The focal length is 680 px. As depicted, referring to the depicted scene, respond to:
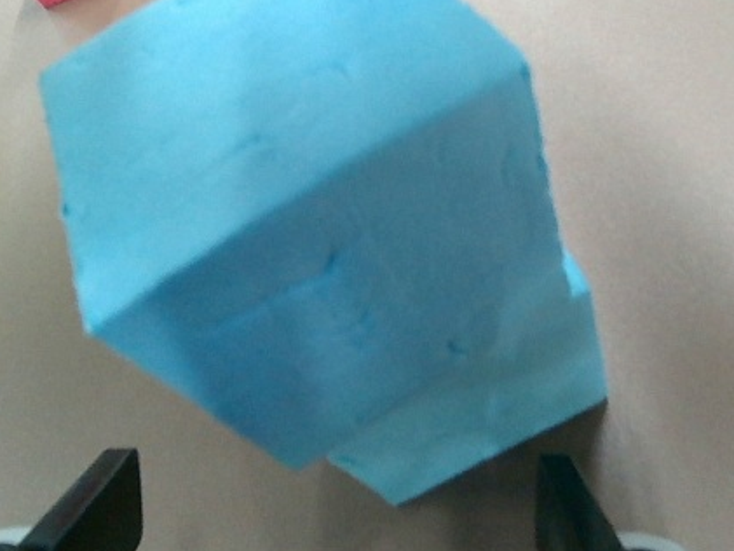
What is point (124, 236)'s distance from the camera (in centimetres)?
8.8

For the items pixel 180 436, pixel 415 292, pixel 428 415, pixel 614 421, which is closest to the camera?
pixel 415 292

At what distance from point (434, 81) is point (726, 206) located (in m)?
0.142

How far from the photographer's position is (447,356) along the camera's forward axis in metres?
0.125

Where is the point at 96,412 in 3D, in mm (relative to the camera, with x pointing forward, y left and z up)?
(226, 88, -44)

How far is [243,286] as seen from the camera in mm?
89

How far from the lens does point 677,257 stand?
186 mm

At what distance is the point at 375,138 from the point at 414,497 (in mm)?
122

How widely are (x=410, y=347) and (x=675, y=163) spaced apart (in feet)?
0.425

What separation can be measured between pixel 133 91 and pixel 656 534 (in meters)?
0.143

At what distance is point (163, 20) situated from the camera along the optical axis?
0.110m

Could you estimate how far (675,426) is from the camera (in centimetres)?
16.5

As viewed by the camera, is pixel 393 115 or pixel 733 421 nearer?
pixel 393 115

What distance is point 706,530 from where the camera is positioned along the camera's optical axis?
0.499 ft

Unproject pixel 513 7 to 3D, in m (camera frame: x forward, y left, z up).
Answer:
(0.260, -0.058, 0.107)

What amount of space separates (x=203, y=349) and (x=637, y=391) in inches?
4.78

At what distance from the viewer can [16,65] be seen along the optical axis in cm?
36.5

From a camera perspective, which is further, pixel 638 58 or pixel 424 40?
pixel 638 58

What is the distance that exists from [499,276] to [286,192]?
1.70 inches

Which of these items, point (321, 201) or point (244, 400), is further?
point (244, 400)

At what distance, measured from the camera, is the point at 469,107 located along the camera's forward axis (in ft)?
0.266

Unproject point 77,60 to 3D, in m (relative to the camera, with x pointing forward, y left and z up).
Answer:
(0.112, 0.049, 0.036)

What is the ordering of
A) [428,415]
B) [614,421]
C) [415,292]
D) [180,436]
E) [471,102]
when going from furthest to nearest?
[180,436], [614,421], [428,415], [415,292], [471,102]
